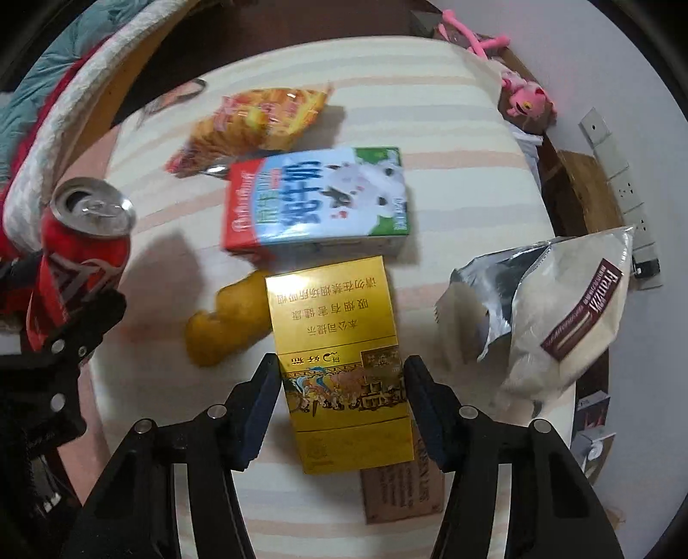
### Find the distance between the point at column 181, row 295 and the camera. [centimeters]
14.5 centimeters

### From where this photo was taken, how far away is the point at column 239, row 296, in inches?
5.0 inches

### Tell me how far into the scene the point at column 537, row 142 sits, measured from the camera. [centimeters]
40.7 centimeters

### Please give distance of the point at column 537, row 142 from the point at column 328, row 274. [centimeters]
63.2 centimeters

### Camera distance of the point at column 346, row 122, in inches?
6.0 inches

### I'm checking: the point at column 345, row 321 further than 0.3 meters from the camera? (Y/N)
N

